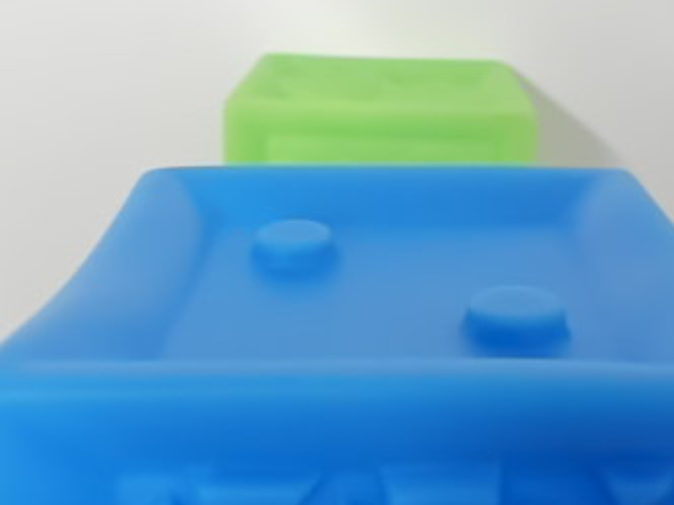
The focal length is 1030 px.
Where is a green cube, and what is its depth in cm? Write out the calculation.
Pixel: (301, 106)
Opposite edges: (226, 109), (532, 109)
Apparent span = 532 - 226 = 306 px
Real span: about 5.3 cm
Distance from the camera = focal length * real span / apparent span = 1030 * 5.3 / 306 = 17.8 cm
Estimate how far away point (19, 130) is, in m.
0.227
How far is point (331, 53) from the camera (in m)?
0.223
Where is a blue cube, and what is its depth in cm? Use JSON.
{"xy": [364, 414], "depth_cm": 6.8}
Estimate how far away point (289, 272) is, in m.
0.086
